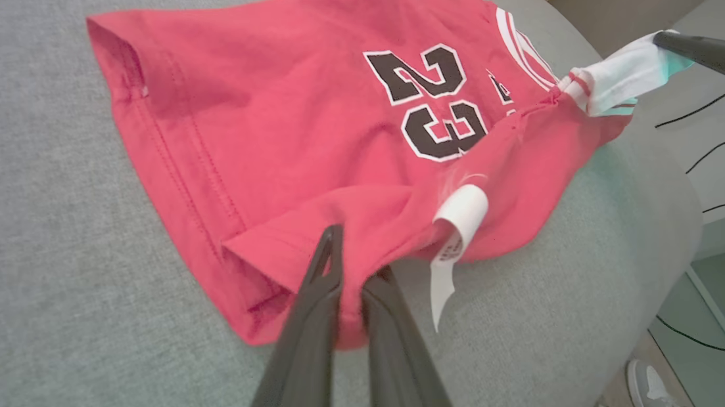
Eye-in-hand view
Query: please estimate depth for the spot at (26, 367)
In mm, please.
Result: Around 102 mm
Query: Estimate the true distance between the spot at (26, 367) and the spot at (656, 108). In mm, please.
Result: Around 1392 mm
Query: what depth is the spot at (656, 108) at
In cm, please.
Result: Around 98.7 cm
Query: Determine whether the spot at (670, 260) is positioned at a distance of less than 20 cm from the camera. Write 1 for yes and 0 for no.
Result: 0
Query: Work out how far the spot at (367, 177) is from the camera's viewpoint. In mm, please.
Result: Around 179 mm
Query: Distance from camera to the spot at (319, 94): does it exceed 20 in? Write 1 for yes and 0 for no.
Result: 0
